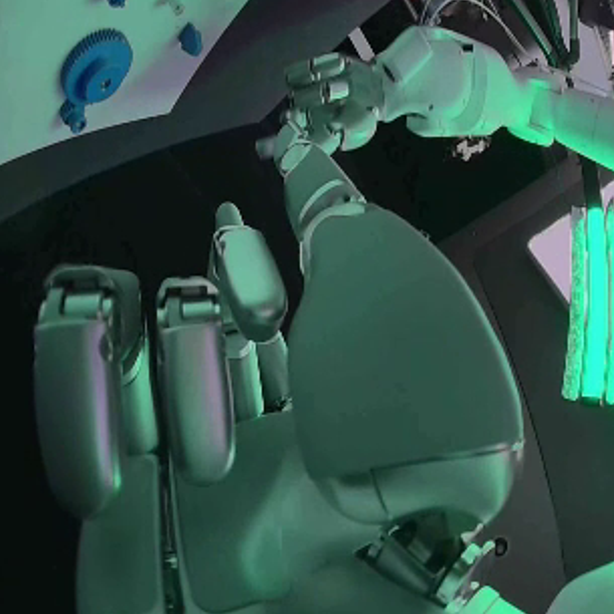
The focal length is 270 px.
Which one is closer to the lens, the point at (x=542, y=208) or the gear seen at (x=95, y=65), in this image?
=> the gear seen at (x=95, y=65)
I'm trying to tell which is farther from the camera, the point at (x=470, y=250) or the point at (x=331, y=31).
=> The point at (x=470, y=250) sits farther back.
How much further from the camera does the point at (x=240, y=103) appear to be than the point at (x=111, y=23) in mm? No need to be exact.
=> That's about 360 millimetres.
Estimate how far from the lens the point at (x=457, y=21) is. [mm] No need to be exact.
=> It's roughly 927 millimetres from the lens.
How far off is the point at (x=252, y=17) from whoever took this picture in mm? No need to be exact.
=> Around 244 millimetres.
